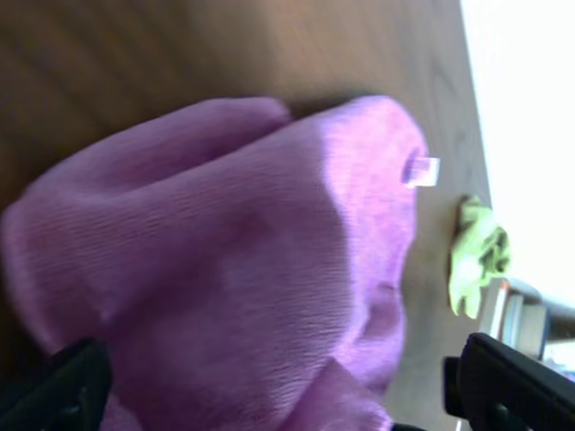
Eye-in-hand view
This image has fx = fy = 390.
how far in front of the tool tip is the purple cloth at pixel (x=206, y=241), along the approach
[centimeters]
In the pointing direction, the distance still to close between the jaws and the purple cloth at pixel (x=206, y=241) is 3.1 centimeters.
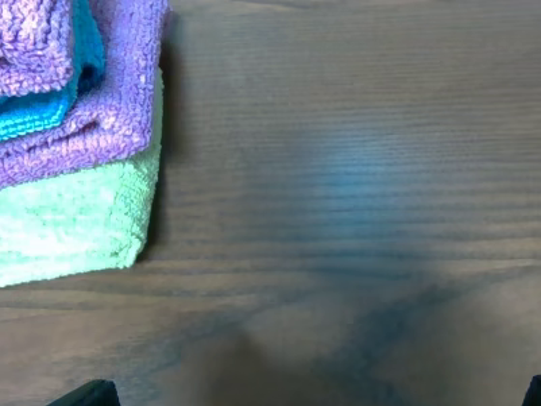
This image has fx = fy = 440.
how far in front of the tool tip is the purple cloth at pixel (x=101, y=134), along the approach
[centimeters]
In the pointing direction, the distance still to close between the jaws and the purple cloth at pixel (x=101, y=134) is 10.1 centimeters.
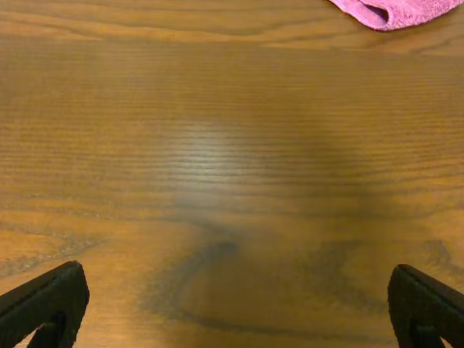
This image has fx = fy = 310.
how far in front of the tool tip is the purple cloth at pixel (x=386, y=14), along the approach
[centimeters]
In the pointing direction, the distance still to close between the jaws and the purple cloth at pixel (x=386, y=14) is 27.6 centimeters.
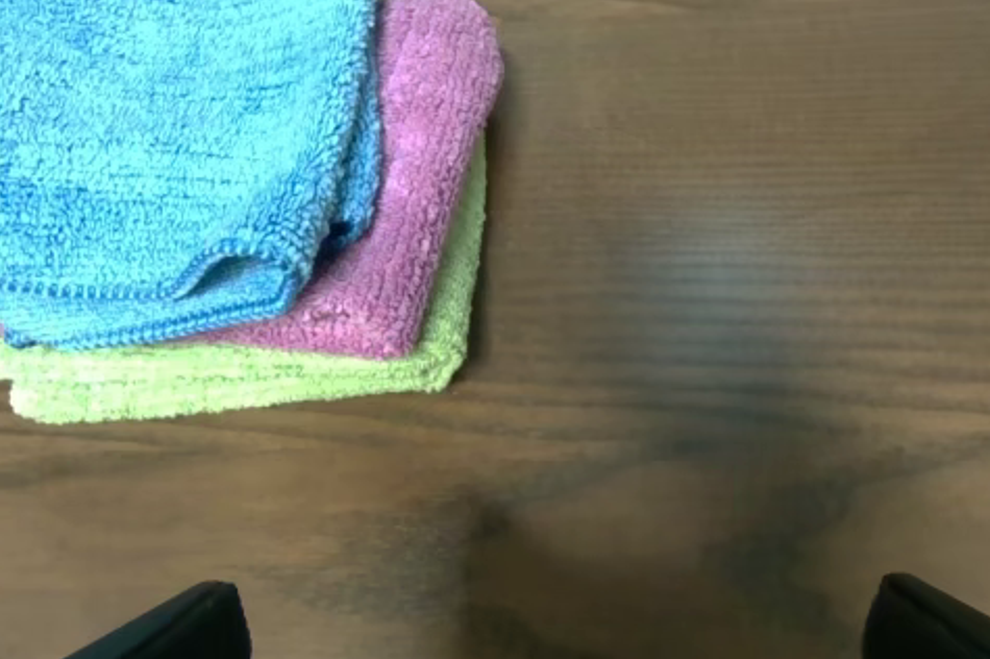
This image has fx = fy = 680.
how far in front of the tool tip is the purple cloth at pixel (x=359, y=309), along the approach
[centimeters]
In the pointing direction, the distance still to close between the jaws and the purple cloth at pixel (x=359, y=309) is 8.8 centimeters.
